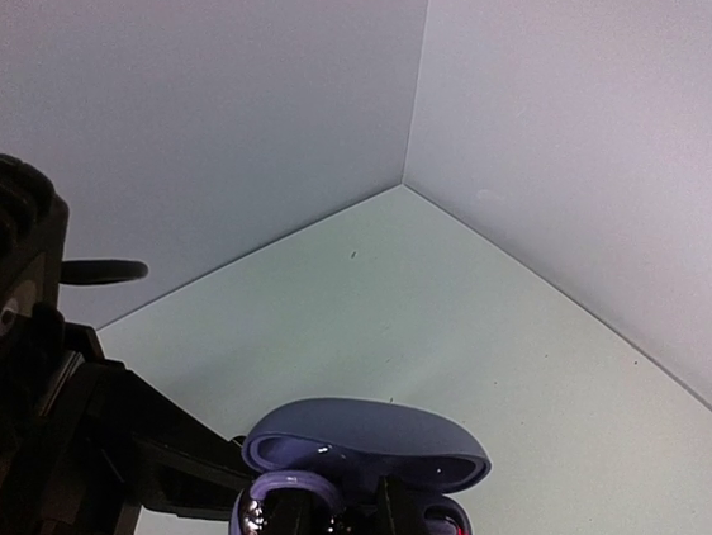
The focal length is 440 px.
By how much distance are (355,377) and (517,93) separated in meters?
0.433

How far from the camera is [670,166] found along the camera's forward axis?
1.383 feet

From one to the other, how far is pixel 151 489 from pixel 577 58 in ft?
1.915

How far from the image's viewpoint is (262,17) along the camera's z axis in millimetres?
422

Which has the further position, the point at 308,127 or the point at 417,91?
the point at 417,91

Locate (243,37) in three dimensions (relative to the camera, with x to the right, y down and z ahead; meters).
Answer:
(-0.122, -0.253, 0.423)

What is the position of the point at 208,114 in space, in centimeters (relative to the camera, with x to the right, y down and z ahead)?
(-16.5, -17.2, 45.0)

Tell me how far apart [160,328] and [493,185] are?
520 millimetres

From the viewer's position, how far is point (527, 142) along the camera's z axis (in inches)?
22.36

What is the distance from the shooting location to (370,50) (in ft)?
1.822

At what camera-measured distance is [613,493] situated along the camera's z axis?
1.235 ft

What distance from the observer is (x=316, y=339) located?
1.680 feet

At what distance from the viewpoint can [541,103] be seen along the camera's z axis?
0.523 meters

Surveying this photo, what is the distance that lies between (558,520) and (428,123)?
1.959 feet

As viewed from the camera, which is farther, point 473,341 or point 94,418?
point 473,341

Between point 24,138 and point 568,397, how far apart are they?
2.136ft

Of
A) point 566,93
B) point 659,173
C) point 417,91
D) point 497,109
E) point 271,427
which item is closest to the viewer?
point 271,427

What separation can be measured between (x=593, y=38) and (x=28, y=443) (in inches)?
23.59

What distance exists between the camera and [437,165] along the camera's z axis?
714 mm

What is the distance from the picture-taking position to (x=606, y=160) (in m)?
0.489

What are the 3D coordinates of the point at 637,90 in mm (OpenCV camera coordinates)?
(334, -210, 414)

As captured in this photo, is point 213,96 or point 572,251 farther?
point 572,251

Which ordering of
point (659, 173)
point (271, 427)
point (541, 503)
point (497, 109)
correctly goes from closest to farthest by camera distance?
1. point (271, 427)
2. point (541, 503)
3. point (659, 173)
4. point (497, 109)
